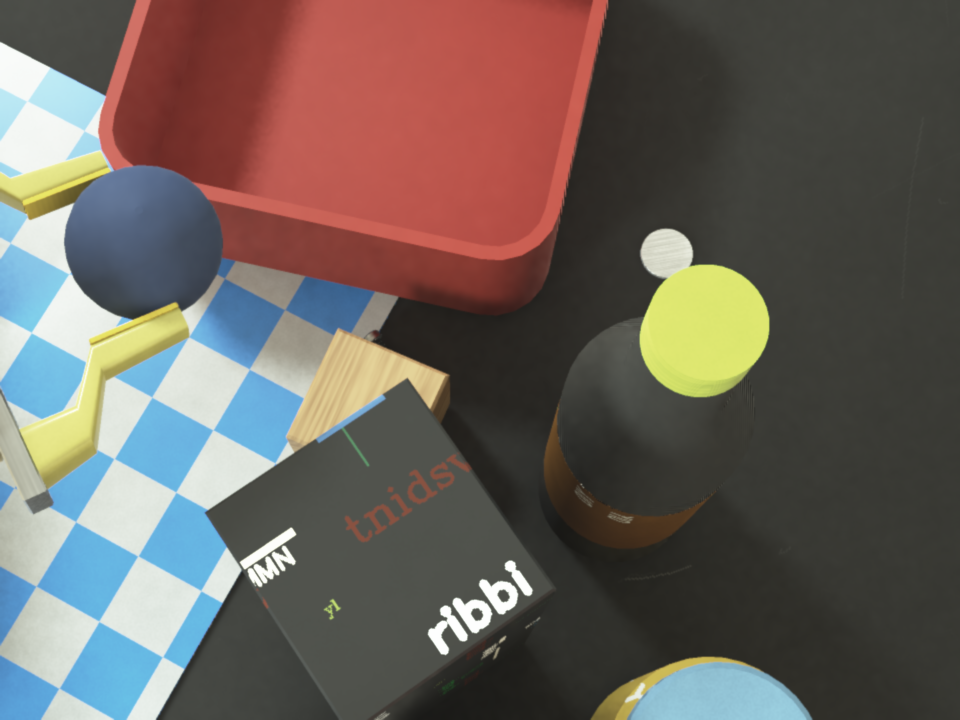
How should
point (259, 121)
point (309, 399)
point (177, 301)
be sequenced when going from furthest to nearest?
point (259, 121) > point (309, 399) > point (177, 301)

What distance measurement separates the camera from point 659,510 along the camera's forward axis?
45.0 centimetres

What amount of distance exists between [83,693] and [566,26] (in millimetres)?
341

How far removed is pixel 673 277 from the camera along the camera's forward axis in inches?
14.18

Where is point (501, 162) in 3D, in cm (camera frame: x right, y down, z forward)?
(0.9, -8.4, 61.1)

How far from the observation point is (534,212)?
605 millimetres

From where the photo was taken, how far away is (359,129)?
0.614 metres

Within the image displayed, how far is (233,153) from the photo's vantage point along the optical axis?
24.01 inches

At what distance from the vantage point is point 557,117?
2.022ft

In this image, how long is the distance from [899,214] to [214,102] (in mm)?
295

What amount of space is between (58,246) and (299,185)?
0.339 ft

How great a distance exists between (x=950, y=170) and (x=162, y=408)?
34.7cm

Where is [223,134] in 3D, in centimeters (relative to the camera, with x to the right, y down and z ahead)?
(-10.9, -9.6, 61.2)

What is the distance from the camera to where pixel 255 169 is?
1.995ft

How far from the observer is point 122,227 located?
1.154 feet

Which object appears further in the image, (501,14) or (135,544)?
(501,14)

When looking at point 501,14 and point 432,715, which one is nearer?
point 432,715

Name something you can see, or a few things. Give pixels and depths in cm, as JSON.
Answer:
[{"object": "box", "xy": [385, 561], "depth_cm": 37.9}, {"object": "bottle", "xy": [654, 416], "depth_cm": 39.8}]
